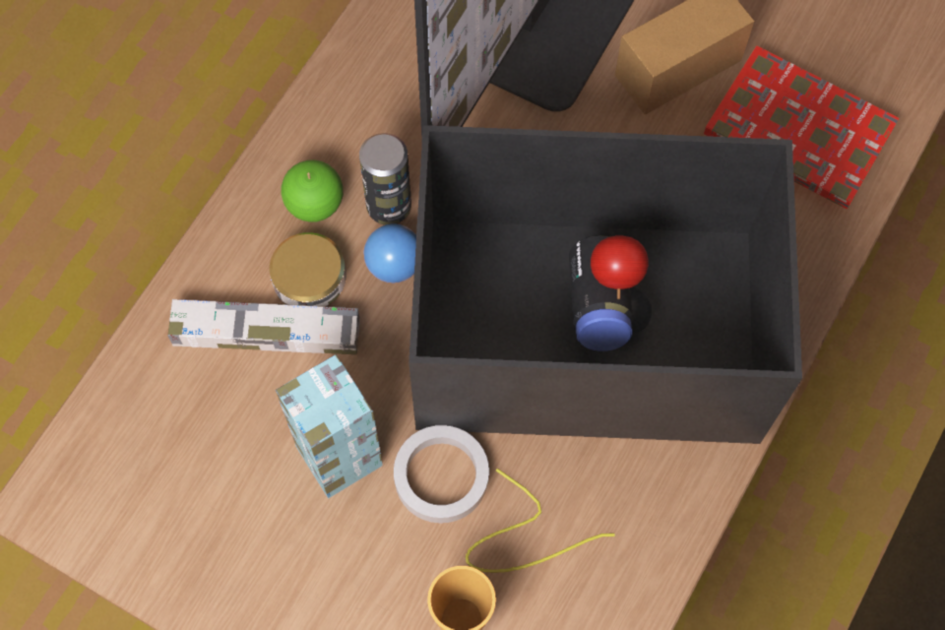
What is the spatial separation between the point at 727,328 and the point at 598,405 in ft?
0.762

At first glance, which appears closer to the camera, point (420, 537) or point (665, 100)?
point (420, 537)

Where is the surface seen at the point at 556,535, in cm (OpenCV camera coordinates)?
(9.0, 23.8, 160.9)

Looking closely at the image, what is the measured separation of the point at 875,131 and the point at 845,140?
39 mm

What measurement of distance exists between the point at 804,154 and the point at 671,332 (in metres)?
0.275

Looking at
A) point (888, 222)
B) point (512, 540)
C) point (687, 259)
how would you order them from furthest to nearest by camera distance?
point (888, 222) > point (687, 259) > point (512, 540)

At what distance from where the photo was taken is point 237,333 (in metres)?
1.656

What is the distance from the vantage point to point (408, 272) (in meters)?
1.675

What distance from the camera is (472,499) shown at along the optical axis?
62.94 inches

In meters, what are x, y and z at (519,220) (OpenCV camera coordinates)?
(0.054, -0.109, 1.732)

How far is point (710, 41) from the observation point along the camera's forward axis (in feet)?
5.683

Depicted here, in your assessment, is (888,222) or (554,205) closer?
(554,205)

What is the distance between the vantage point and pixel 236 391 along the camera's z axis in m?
1.667

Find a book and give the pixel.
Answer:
(807, 117)

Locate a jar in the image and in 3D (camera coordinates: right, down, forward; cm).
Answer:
(597, 302), at (13.1, -1.3, 157.6)

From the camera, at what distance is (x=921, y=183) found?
105.91 inches

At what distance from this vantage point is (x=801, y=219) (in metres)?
1.749

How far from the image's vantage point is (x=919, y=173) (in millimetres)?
2697

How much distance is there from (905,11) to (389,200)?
2.292 feet
